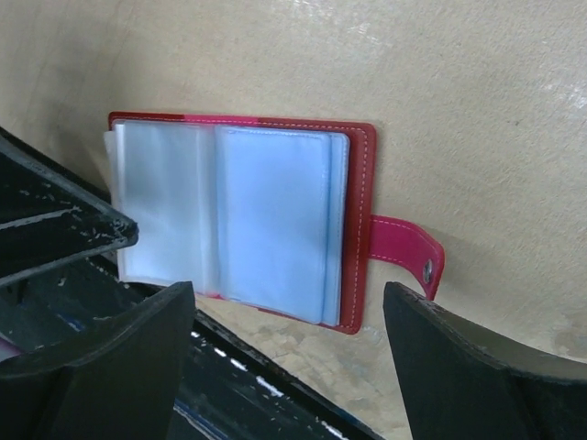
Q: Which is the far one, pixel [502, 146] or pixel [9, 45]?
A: pixel [9, 45]
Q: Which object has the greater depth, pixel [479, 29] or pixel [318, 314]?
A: pixel [318, 314]
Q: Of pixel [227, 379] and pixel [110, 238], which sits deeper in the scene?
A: pixel [227, 379]
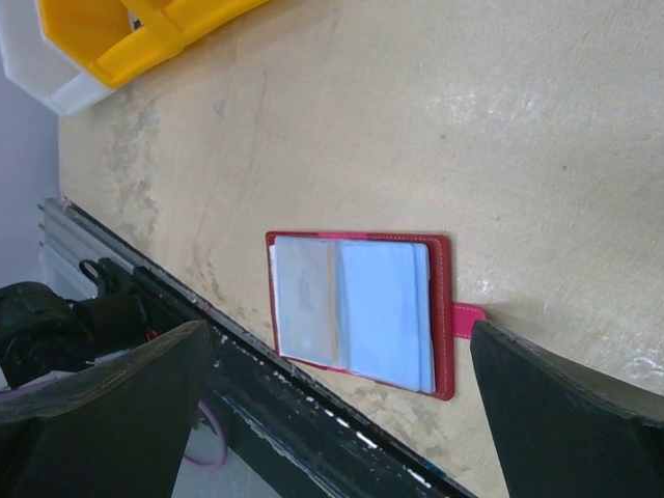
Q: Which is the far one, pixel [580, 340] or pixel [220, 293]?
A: pixel [220, 293]
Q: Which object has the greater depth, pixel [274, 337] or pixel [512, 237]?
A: pixel [274, 337]
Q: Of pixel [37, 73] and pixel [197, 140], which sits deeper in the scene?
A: pixel [37, 73]
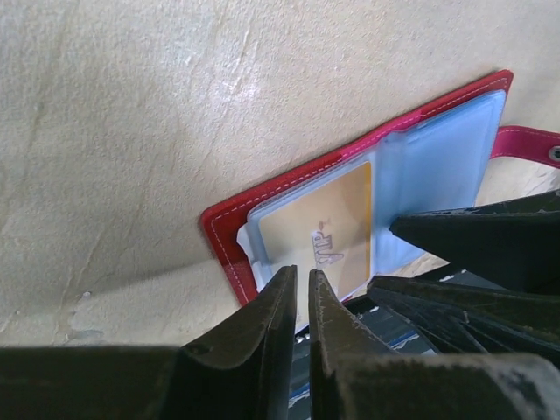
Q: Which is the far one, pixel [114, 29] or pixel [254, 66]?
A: pixel [254, 66]
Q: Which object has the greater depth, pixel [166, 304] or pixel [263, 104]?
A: pixel [166, 304]
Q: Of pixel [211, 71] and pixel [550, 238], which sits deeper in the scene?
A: pixel [550, 238]
